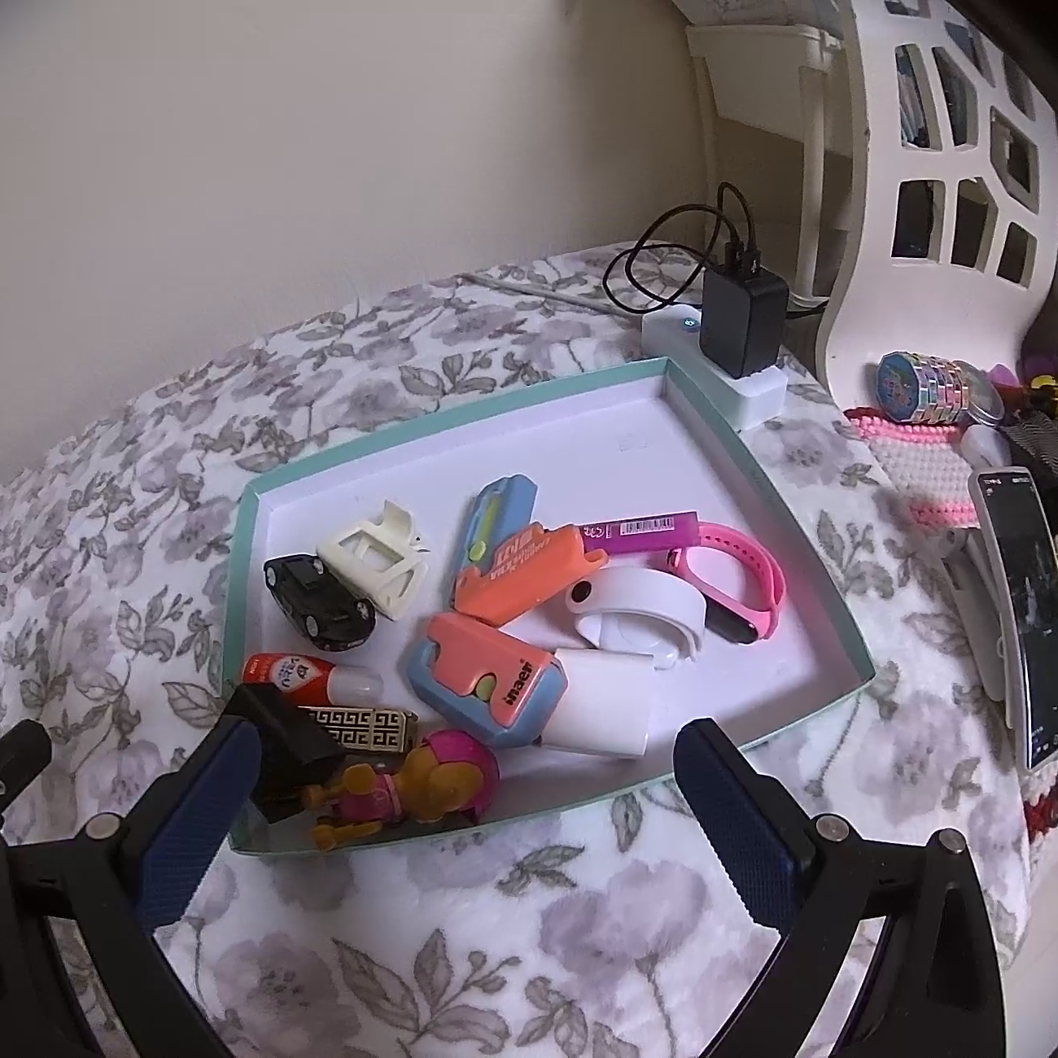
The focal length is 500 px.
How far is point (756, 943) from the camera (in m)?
0.135
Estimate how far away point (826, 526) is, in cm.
23.0
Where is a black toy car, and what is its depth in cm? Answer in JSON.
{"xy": [306, 589], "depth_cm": 24.6}
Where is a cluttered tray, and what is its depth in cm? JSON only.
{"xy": [631, 442], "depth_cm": 29.0}
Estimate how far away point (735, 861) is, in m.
0.072
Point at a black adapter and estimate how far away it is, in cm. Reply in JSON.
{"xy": [745, 299], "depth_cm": 21.8}
